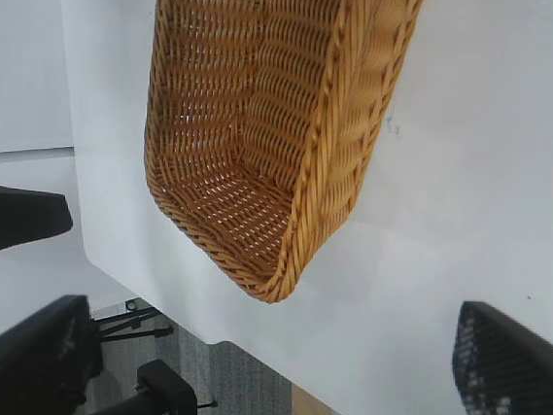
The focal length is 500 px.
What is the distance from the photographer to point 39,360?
0.316 feet

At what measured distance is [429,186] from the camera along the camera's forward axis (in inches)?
11.84

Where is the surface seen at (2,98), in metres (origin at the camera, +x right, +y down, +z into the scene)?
(-0.392, -0.156, 0.717)

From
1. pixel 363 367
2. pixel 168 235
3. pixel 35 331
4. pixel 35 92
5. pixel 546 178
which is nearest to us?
pixel 35 331

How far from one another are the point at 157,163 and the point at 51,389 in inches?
11.45

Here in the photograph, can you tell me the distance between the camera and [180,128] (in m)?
0.381

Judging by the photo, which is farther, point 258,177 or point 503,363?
point 258,177

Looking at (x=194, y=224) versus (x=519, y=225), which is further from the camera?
(x=194, y=224)

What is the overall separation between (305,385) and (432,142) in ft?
0.737

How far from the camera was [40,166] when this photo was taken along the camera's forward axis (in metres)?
0.781

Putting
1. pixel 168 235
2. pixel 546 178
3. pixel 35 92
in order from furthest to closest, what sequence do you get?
pixel 35 92 → pixel 168 235 → pixel 546 178

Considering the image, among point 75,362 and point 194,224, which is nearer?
point 75,362

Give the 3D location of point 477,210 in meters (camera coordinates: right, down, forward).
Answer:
(0.112, 0.002, 0.281)

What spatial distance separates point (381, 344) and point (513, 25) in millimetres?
212

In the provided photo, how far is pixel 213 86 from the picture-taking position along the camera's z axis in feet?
1.260

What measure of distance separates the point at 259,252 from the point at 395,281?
0.300 ft

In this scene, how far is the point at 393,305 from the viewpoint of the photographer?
1.090ft

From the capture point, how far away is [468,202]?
28.4cm

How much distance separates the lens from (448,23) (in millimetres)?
280

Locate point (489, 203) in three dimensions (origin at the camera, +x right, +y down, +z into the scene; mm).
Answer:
(117, -2, 276)

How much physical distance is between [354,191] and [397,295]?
2.91 inches

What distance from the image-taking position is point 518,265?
269 millimetres

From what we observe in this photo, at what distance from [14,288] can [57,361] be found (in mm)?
791
